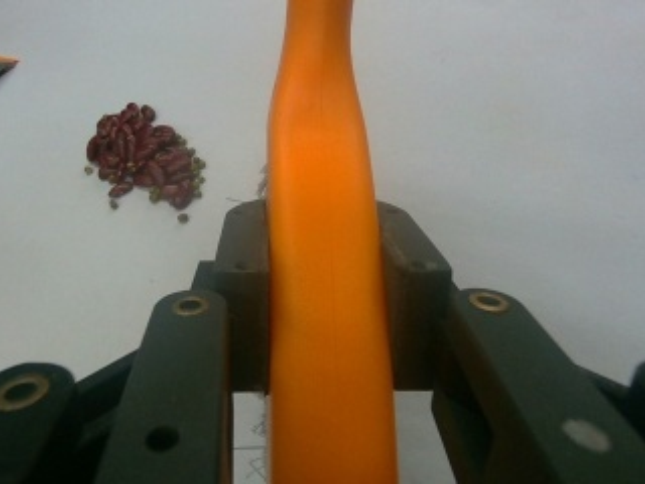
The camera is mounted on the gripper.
1. Need depth of the spot at pixel [113, 315] from the camera. [centimeters] Round it.
About 20 centimeters.
2. what depth is the beans @ [142, 154] at
[centimeters] Round it.
About 26 centimeters.
3. What depth would a depth sensor at the camera report for the spot at pixel [472, 386]? [centimeters] Round it.
About 7 centimeters.
4. What depth would a depth sensor at the camera report for the spot at pixel [49, 299]? [centimeters] Round it.
About 21 centimeters.
5. The beans @ [142, 154] is how far from the spot at pixel [299, 406]? [centimeters] Round it.
About 23 centimeters.
